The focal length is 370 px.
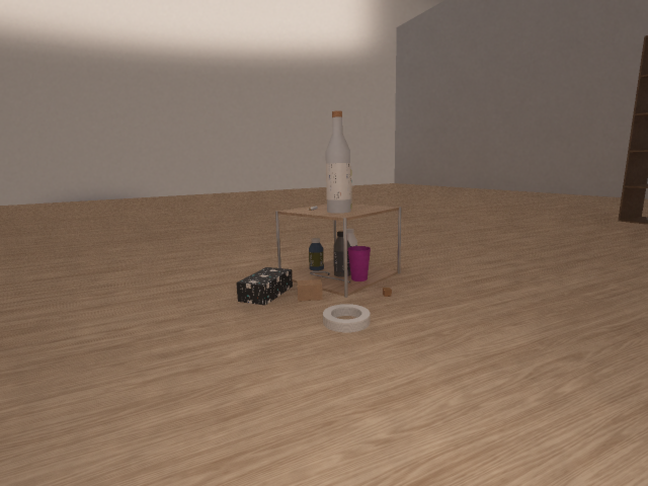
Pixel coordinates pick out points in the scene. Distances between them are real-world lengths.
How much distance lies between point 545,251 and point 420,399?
1214mm

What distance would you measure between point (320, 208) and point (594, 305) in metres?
0.834

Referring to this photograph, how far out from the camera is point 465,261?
4.620 ft

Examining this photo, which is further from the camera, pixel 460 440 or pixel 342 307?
pixel 342 307

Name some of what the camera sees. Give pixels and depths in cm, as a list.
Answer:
- box (264, 286): 101.4 cm
- bottle (340, 256): 122.0 cm

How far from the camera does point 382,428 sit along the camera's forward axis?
54.0 centimetres

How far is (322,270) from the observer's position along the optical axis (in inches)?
51.64

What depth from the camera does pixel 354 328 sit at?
0.849m

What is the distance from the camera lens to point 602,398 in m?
0.594

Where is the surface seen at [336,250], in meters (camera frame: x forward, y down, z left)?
(1.222, 0.025, -0.042)

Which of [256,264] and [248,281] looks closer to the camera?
[248,281]

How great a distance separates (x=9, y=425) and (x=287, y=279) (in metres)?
0.699

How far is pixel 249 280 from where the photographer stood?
105.7 centimetres

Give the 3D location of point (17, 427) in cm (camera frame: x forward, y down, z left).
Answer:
(56.4, 28.3, 46.9)

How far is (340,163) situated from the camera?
43.30 inches

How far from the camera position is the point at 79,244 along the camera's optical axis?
1933 millimetres

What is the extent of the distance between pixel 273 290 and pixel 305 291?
9.3 cm

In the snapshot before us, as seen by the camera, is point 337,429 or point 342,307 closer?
point 337,429
